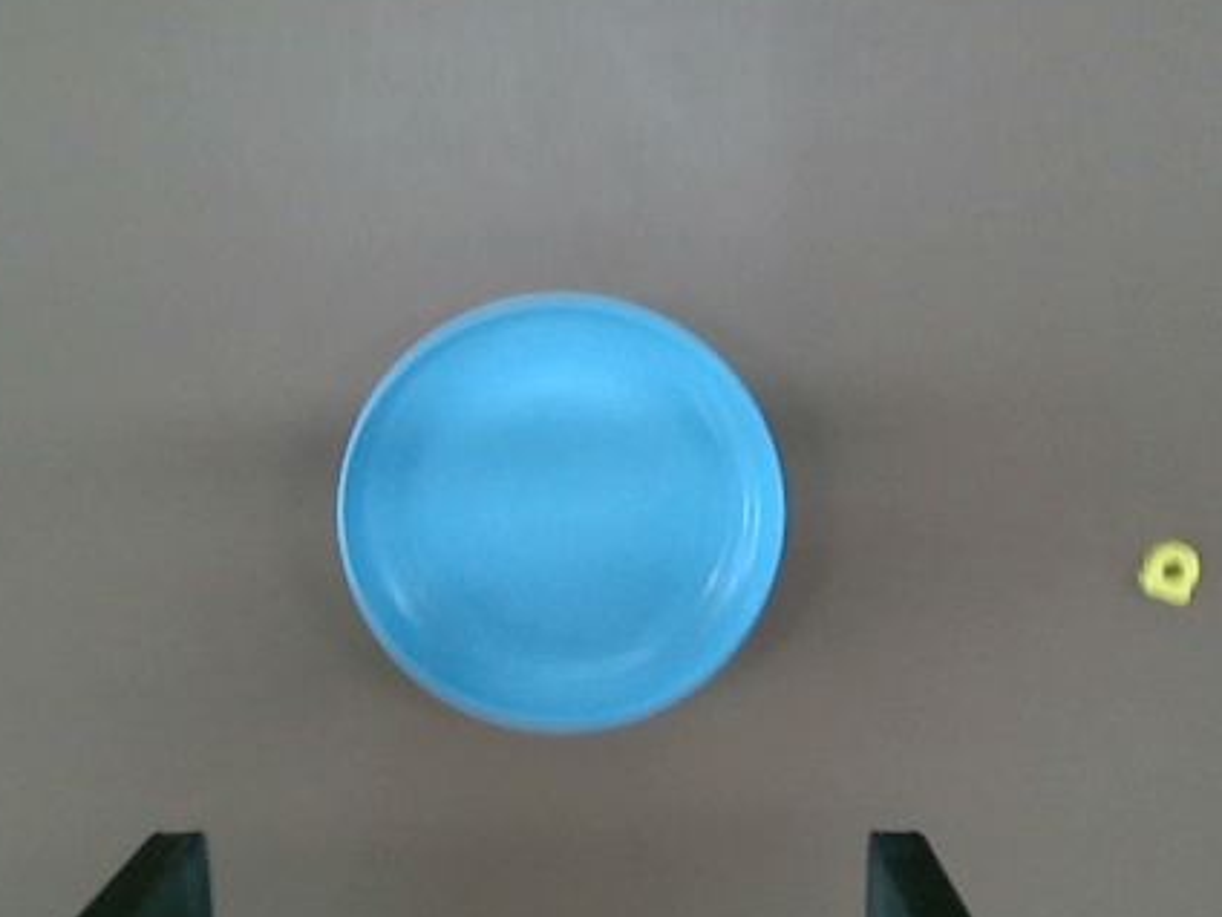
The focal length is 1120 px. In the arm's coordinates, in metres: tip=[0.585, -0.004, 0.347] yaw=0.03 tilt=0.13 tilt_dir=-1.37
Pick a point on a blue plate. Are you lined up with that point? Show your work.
Blue plate: at (560, 477)
Spot straight below the gripper: (570, 407)
Error right in the picture ≈ -0.005 m
Error up in the picture ≈ -0.032 m
Picture right, in the arm's axes = (cos(yaw), sin(yaw)) = (cos(0.03), sin(0.03)) = (1.000, 0.030)
Picture up, in the arm's axes = (-sin(yaw), cos(yaw)) = (-0.030, 1.000)
Move = error right × picture right + error up × picture up = -0.005 × (1.000, 0.030) + (-0.032) × (-0.030, 1.000) = (-0.004, -0.032) m
Target = tip + move = (0.585, -0.004) + (-0.004, -0.032) = (0.581, -0.036) m
Length of the move = √((-0.004)² + (-0.032)²) = 0.032 m
Lined up (within 0.02 m)? 0.032 ≥ 0.02, so no
